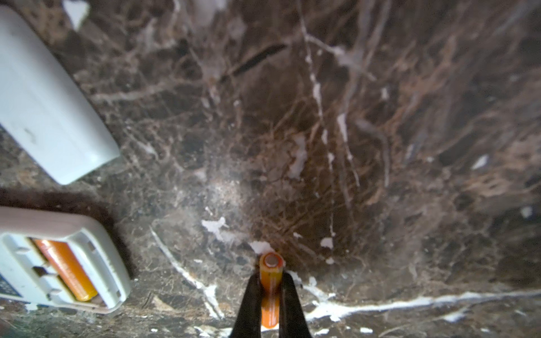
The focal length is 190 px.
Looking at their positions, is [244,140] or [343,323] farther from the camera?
[343,323]

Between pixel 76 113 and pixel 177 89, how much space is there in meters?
0.036

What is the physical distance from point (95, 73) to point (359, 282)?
130 mm

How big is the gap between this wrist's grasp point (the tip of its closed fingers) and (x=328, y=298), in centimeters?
3.4

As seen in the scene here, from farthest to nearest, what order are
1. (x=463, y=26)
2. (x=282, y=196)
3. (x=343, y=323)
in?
(x=343, y=323) > (x=282, y=196) > (x=463, y=26)

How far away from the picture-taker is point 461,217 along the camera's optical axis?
6.9 centimetres

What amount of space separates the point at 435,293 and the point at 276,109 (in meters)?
0.106

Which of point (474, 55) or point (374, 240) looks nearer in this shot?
point (474, 55)

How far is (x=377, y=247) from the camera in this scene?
0.080 meters

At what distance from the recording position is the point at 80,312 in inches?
5.56

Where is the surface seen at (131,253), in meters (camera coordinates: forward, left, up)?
(0.102, 0.074, -0.040)

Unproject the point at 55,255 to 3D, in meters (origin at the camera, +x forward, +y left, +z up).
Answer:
(0.087, 0.098, -0.034)

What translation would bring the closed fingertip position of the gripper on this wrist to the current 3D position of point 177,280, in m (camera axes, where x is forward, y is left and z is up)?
(0.013, 0.051, -0.005)

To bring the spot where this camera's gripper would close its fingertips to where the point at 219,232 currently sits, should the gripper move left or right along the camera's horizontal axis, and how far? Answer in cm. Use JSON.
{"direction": "left", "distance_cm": 2.2}

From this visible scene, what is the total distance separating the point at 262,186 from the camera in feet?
0.241

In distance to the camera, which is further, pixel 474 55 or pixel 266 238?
pixel 266 238

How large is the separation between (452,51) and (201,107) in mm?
71

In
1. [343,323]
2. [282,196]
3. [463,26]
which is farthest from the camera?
[343,323]

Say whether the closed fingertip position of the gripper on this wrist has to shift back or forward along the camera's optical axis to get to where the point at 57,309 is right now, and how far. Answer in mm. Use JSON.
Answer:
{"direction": "forward", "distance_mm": 49}

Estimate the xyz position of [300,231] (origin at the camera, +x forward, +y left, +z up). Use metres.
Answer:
(0.081, -0.014, -0.023)

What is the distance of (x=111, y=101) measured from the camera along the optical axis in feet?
0.216

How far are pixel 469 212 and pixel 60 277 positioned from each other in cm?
18.4

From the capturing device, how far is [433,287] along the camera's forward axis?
3.37 inches

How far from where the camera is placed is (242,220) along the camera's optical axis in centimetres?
8.2

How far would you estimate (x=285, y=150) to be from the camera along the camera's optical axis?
2.60 inches

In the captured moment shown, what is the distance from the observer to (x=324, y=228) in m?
0.079
